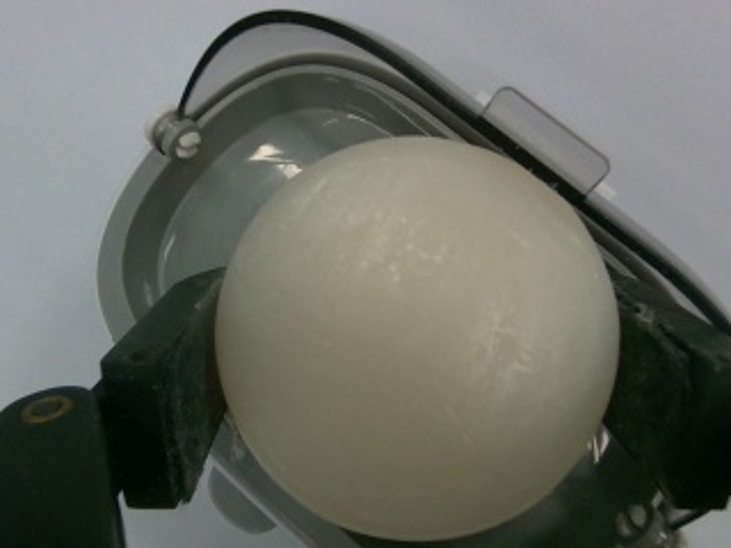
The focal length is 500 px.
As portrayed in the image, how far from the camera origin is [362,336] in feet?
0.237

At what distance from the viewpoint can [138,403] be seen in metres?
0.066

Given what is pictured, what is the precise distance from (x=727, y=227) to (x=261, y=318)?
137mm

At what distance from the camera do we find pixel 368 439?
0.073 m

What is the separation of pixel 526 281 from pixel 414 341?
19 millimetres

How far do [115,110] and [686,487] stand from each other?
0.178 meters

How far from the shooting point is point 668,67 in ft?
0.487

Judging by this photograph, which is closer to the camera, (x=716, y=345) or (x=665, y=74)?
(x=716, y=345)

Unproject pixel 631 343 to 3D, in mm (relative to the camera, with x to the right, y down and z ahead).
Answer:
(43, 11, 81)

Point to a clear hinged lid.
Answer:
(549,122)

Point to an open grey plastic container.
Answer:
[156,215]

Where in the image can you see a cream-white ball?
(414, 336)

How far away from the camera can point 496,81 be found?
5.99 inches

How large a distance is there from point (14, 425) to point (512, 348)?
6.6 cm

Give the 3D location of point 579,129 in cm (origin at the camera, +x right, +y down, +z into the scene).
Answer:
(6.3, -4.3, 14.7)

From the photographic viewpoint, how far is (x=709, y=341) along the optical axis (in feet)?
0.234

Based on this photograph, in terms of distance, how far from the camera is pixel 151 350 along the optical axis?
0.068 metres

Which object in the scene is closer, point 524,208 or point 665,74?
point 524,208

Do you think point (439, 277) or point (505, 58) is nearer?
point (439, 277)

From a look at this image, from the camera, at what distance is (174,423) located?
68 mm
